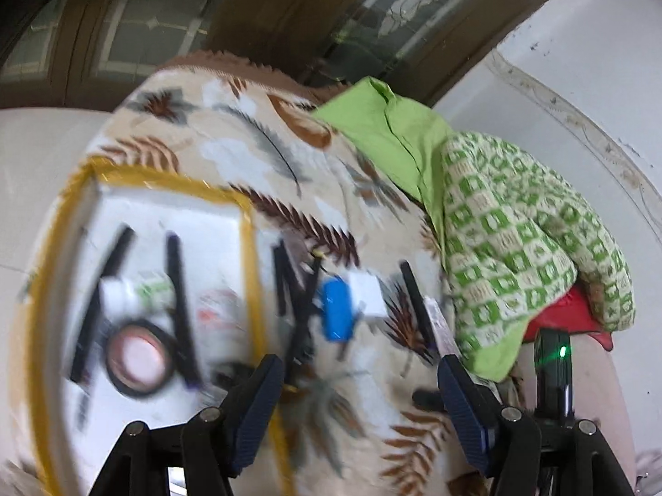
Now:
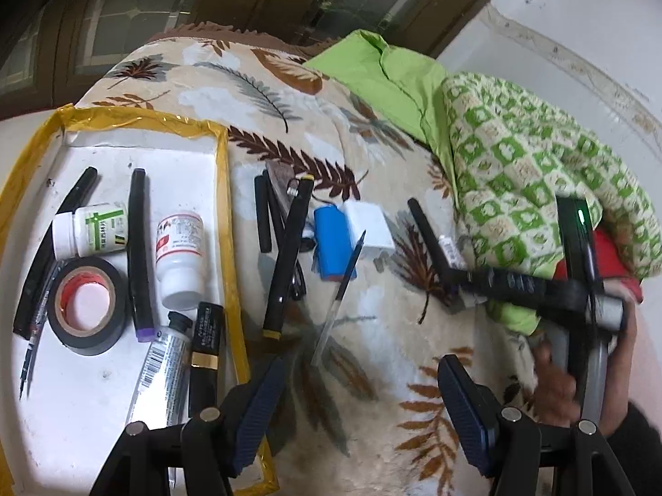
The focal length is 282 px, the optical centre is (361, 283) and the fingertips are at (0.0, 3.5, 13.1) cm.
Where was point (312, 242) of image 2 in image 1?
[321, 311]
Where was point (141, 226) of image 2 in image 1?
[182, 294]
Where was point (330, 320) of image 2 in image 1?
[333, 376]
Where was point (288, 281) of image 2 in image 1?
[301, 343]
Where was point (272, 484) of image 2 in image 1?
out of view
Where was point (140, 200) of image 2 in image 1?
[178, 267]
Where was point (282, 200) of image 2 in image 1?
[297, 271]
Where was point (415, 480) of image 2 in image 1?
out of view
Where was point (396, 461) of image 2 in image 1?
[379, 484]
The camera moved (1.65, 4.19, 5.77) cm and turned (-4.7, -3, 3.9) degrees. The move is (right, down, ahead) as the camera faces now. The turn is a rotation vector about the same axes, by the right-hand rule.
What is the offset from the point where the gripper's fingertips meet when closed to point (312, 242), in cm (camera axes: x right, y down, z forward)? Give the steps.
In image 1: (321, 311)
Lens distortion: small
With the camera's turn undone = (321, 311) rotated by (4.7, 3, -3.9) degrees = (337, 290)
Parallax in y = 290 - 242 = 48 px
Pixels from centre = 290 - 283 = 7 px
Depth = (focal length × move down - pixels from centre × move ahead) / parallax = (282 × 4.19 - 7 × 5.77) / 48 = (1181.58 - 40.39) / 48 = 1141.19 / 48 = 23.8 cm
Right of the camera = (x - centre x) × depth / focal length = (312 - 361) × 23.8 / 282 = -4.1 cm
Down from the camera = (y - centre y) × depth / focal length = (242 - 283) × 23.8 / 282 = -3.5 cm
Offset = (right, down, depth) - fingertips = (-4.1, -3.5, 23.8) - (0.0, 3.5, 13.1) = (-4.1, -7.0, 10.7) cm
Is that point where the fingertips would close? no
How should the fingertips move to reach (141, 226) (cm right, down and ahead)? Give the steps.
In image 1: (182, 294)
Lens distortion: too large to triangulate
Depth ≈ 15.0 cm
Right of the camera ≈ -15.3 cm
Down from the camera ≈ -4.0 cm
Offset = (right, down, depth) - fingertips = (-15.3, -4.0, 15.0) - (0.0, 3.5, 13.1) = (-15.3, -7.5, 1.9) cm
Is that point where the fingertips would close? no
